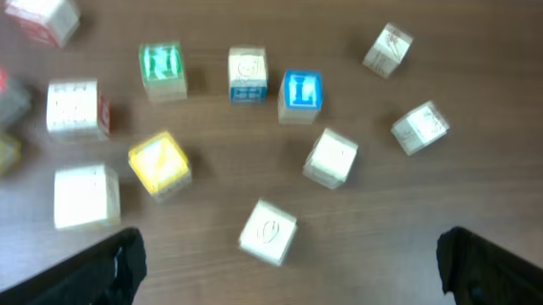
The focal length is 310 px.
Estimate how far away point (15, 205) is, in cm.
20.9
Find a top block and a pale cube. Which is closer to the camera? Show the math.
Top block: pixel (249, 74), depth ~ 25.2 cm
Pale cube: pixel (270, 229), depth ~ 21.0 cm
Compare the depths: 21.0 < 25.2
Answer: pale cube
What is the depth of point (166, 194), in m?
0.230
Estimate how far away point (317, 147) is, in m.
0.241
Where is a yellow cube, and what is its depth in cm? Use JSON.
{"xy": [157, 157], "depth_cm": 21.1}
